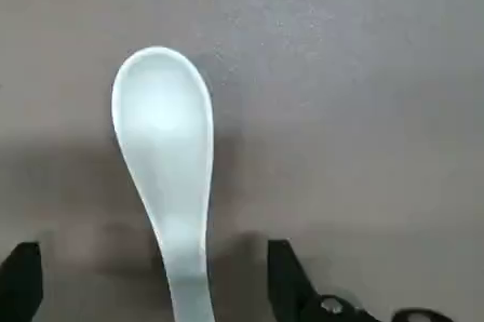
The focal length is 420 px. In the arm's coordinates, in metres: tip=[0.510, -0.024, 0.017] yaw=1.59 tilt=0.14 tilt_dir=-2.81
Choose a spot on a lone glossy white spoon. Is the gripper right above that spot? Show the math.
Lone glossy white spoon: pixel (167, 153)
Where the gripper would land: (159, 243)
Error right in the picture ≈ 0.004 m
Error up in the picture ≈ 0.035 m
Picture right, in the arm's axes = (cos(yaw), sin(yaw)) = (cos(1.59), sin(1.59)) = (-0.019, 1.000)
Picture up, in the arm's axes = (-sin(yaw), cos(yaw)) = (-1.000, -0.019)
Move = error right · picture right + error up · picture up = 0.004 · (-0.019, 1.000) + 0.035 · (-1.000, -0.019) = (-0.035, 0.003) m
Goal = tip + move = (0.510, -0.024) + (-0.035, 0.003) = (0.475, -0.021) m
Distance to move = √((-0.035)² + 0.003²) = 0.035 m
Lined up (within 0.02 m)? 0.035 ≥ 0.02, so no
